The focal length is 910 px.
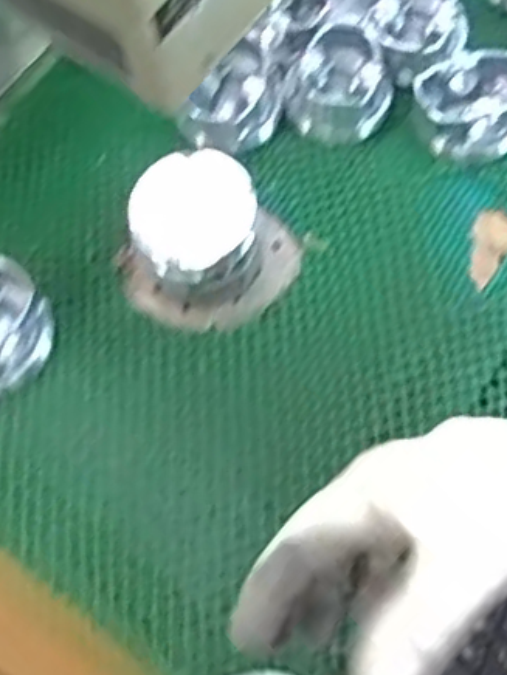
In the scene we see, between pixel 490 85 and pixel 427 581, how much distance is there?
1.464 feet

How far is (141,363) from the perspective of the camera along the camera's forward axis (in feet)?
2.06

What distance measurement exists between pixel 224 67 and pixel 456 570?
0.46 m

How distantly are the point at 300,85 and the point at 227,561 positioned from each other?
332 millimetres

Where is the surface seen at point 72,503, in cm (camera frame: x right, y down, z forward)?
(-11.7, 10.6, 60.1)

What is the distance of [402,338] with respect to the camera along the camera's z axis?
0.61 meters

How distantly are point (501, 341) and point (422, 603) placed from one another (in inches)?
13.08

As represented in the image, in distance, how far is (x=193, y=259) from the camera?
1.886 ft

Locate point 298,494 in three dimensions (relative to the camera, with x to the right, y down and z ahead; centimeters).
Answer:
(2.9, 9.9, 59.0)

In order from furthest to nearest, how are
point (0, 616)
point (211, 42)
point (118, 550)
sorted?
point (0, 616), point (118, 550), point (211, 42)

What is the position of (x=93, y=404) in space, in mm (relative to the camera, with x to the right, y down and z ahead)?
(-108, 44, 623)

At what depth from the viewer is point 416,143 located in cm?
65.9

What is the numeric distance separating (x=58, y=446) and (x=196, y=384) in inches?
3.93

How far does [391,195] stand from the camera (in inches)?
25.35

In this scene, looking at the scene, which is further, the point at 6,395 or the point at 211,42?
the point at 6,395

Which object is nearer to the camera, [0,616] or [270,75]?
[270,75]

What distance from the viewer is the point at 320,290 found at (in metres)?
0.63

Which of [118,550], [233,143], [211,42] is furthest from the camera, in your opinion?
[233,143]

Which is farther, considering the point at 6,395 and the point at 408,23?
the point at 408,23

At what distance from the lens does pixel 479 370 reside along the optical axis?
2.001 feet

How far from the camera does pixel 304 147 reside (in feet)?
2.19

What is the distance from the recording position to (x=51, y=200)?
678 millimetres

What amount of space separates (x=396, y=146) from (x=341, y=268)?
108 millimetres
